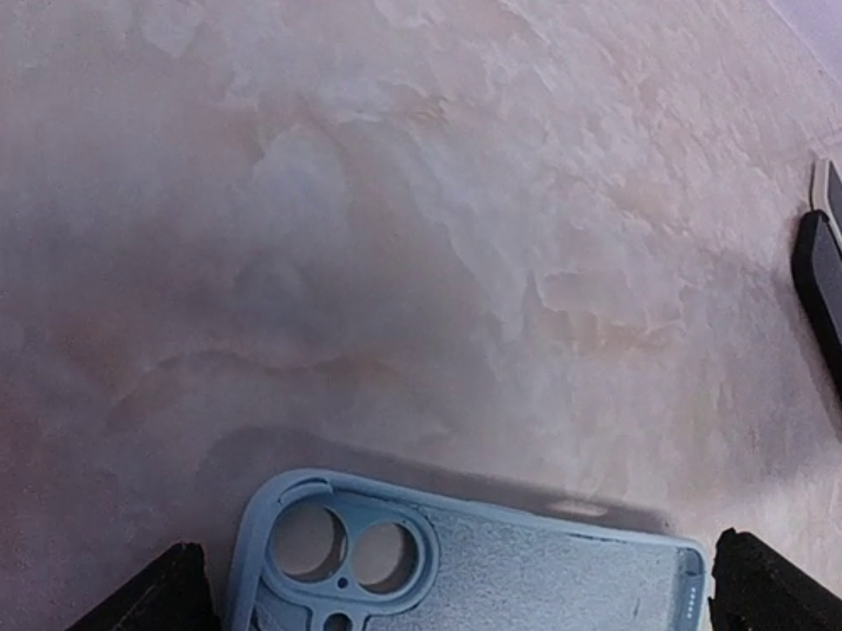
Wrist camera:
Where would you grab the phone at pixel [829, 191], its left or right side, to pull it in toward the middle of the image?
1. right
2. left

2

From the camera's view, which side of the gripper, right or left, is the same side the phone is on?
1. right
2. left

1

